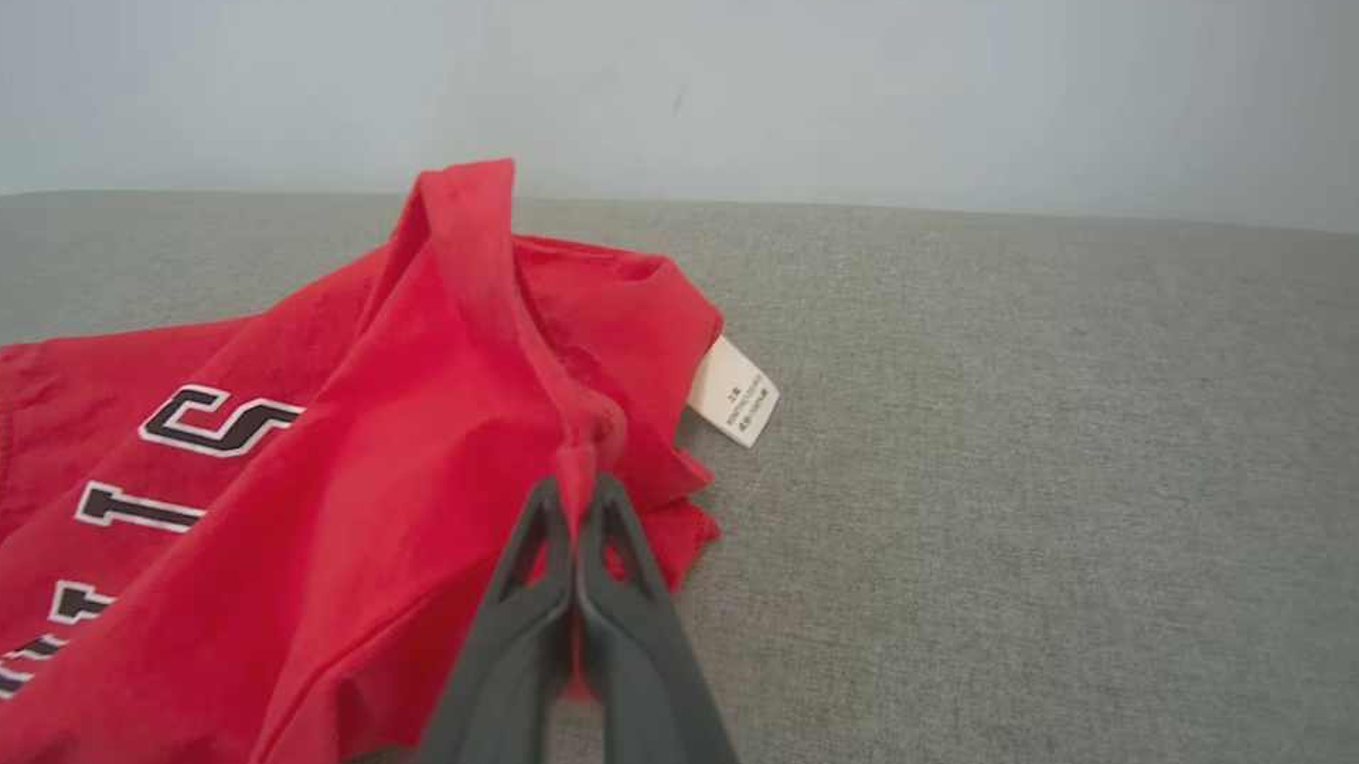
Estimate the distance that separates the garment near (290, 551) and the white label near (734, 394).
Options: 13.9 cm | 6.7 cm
13.9 cm
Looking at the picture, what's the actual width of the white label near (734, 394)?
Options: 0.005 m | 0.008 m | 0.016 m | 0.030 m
0.030 m
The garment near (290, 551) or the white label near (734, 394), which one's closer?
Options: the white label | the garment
the garment
